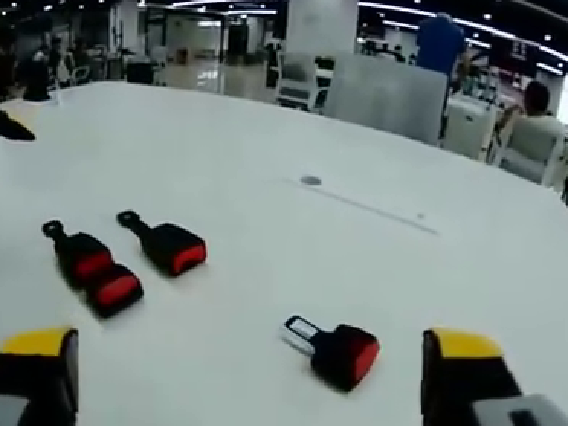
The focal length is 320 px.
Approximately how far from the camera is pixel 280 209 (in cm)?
49.6

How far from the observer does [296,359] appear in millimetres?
263

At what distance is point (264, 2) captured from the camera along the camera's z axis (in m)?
5.437

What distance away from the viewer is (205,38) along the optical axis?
18.961ft

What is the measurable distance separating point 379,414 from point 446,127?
303.6 centimetres

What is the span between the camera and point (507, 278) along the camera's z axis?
1.293ft

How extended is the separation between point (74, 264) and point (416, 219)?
1.665 ft

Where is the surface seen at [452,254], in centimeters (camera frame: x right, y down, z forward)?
(25.7, 6.5, 44.0)

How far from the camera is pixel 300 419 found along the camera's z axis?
0.212 meters

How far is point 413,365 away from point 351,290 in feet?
0.377

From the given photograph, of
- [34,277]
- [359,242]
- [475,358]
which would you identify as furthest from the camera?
[359,242]

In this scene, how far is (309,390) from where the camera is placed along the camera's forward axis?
0.778ft

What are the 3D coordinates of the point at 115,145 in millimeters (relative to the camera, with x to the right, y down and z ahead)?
(-385, -153, 658)

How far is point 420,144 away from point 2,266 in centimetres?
111.3

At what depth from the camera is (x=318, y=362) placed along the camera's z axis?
247 mm

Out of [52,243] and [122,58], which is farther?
[122,58]

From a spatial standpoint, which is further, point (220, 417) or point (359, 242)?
point (359, 242)

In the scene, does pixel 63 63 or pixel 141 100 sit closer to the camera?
pixel 141 100

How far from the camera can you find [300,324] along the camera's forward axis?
0.299 metres

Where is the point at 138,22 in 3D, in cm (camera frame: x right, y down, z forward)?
(-284.0, -386.1, 518.8)

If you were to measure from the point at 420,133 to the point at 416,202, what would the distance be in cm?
60.7

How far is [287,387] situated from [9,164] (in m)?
0.703

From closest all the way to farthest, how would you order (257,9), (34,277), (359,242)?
(34,277)
(359,242)
(257,9)
